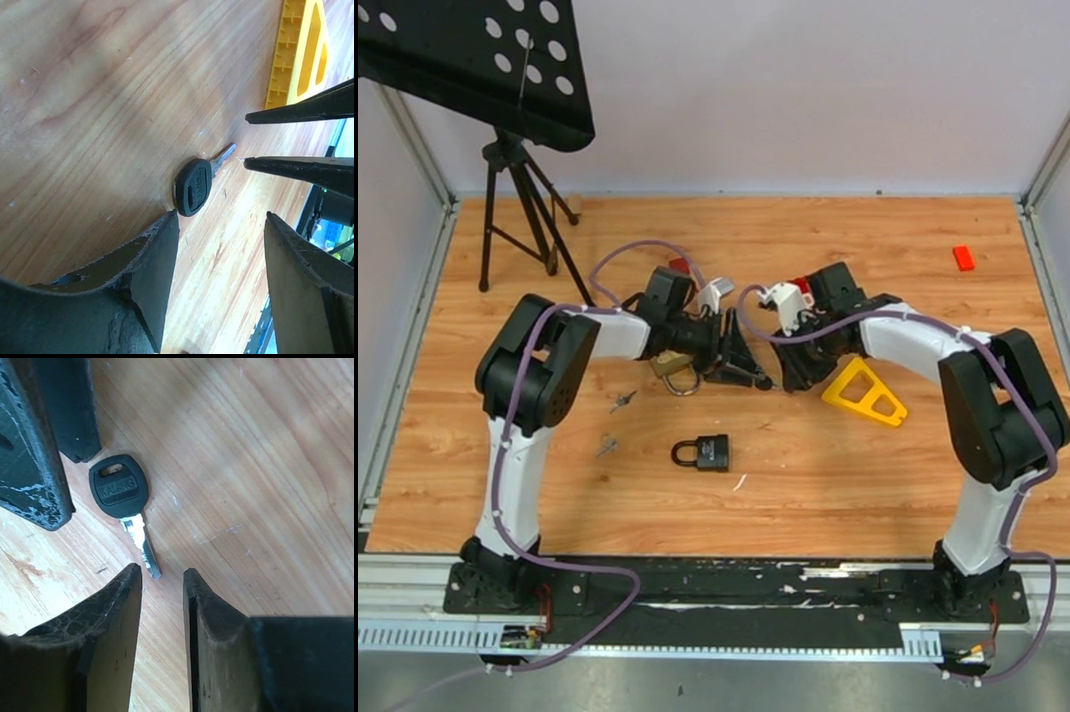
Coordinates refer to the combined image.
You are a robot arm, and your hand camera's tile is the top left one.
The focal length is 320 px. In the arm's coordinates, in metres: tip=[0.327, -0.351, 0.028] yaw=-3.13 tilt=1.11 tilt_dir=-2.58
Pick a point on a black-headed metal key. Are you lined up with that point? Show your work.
Black-headed metal key: at (193, 186)
Where the gripper would land if lowered vertically: (189, 208)
Gap right in the image ≈ 0.002 m
Gap up in the image ≈ 0.011 m
Image right, in the arm's axes = (cos(yaw), sin(yaw)) = (cos(-3.13), sin(-3.13)) = (-1.000, -0.012)
Image up, in the arm's axes = (-sin(yaw), cos(yaw)) = (0.012, -1.000)
Move = gap right · image right + gap up · image up = 0.002 · (-1.000, -0.012) + 0.011 · (0.012, -1.000) = (-0.002, -0.011) m
Target = tip + move = (0.327, -0.351) + (-0.002, -0.011) = (0.325, -0.362) m
Length of the move = √((-0.002)² + (-0.011)²) = 0.011 m
Lined up (within 0.02 m)? 0.011 < 0.02, so yes
